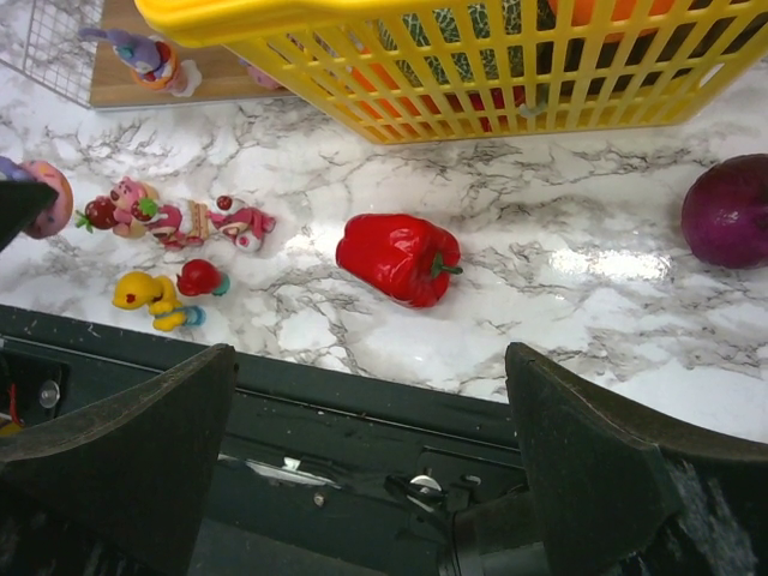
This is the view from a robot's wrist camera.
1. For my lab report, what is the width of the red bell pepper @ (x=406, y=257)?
5.9 centimeters
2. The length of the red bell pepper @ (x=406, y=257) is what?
9.3 centimeters
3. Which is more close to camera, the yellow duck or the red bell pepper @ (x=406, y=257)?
The red bell pepper
